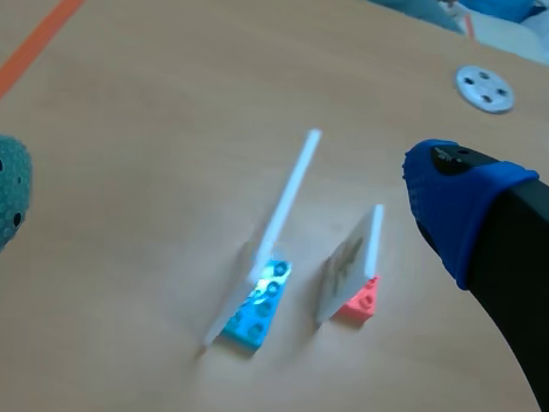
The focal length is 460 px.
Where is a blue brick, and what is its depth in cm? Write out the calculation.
Pixel: (261, 302)
Edges: (238, 344), (280, 260)
Size in the image = √((280 − 238)² + (344 − 260)²) = 94 px
Physical size ≈ 6.5 cm
Distance = focal length × physical size / size in the image = 460 × 6.5 / 94 = 31.8 cm
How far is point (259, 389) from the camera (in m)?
0.307
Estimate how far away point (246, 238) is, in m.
0.368
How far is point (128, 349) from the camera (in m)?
0.304
